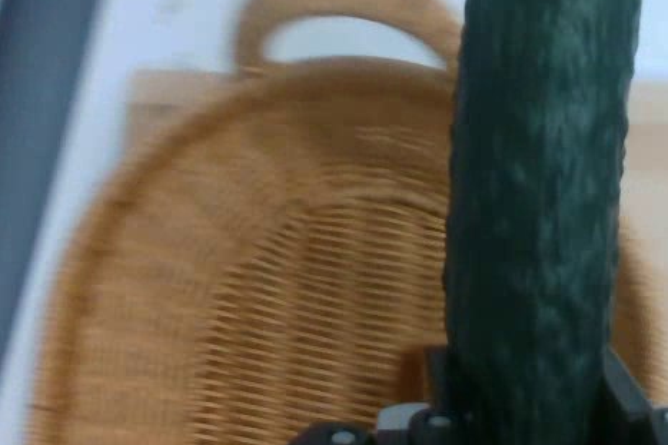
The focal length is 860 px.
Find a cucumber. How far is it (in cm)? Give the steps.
Position in the image: (542, 211)
Endpoints: (452, 196), (618, 211)
Size in pixels = √((618 - 452)² + (211 - 196)²) = 167 px
Real size ≈ 2.9 cm
Depth = focal length · real size / size in pixels = 860 · 2.9 / 167 = 14.9 cm
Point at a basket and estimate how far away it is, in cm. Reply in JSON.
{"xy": [248, 367], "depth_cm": 42.5}
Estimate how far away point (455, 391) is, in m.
0.151
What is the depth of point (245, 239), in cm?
42.6
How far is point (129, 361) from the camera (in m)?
0.404
